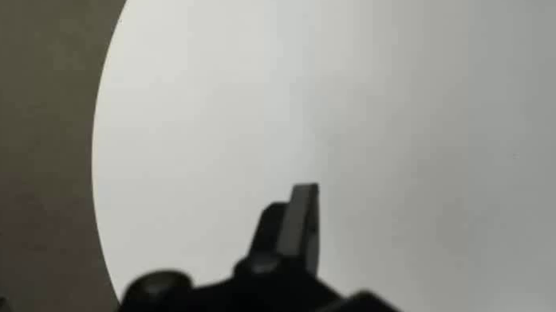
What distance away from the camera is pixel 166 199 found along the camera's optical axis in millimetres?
657

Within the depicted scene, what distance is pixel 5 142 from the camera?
1577 millimetres

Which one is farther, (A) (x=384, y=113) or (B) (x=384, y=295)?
(B) (x=384, y=295)

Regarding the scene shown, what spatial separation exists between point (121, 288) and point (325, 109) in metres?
0.32

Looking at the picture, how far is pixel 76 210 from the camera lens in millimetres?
1596

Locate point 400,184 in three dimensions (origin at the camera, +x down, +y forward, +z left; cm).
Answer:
(2.9, 59.4, -12.7)

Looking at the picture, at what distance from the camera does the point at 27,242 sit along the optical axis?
1.66m

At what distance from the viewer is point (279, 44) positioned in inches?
22.54

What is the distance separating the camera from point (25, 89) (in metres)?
1.52

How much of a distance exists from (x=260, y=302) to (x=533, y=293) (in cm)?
57.9

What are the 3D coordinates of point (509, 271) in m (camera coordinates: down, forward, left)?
(0.124, 0.599, -0.246)

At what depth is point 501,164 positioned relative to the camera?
564mm

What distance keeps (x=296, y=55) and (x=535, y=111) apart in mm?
240

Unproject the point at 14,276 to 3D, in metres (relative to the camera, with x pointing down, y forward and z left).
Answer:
(0.322, 1.702, 0.692)

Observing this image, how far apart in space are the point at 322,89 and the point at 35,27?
43.42 inches

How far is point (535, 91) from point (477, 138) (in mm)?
72

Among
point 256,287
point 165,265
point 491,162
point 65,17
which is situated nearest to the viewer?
point 256,287

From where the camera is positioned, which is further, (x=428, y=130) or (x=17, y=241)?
(x=17, y=241)

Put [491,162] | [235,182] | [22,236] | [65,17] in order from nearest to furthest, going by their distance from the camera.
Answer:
[491,162] → [235,182] → [65,17] → [22,236]

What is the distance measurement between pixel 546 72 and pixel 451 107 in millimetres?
95

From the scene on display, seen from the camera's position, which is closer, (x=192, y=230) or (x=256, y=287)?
(x=256, y=287)

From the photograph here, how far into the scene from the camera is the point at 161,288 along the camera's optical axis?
109 millimetres

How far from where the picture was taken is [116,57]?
0.61 meters
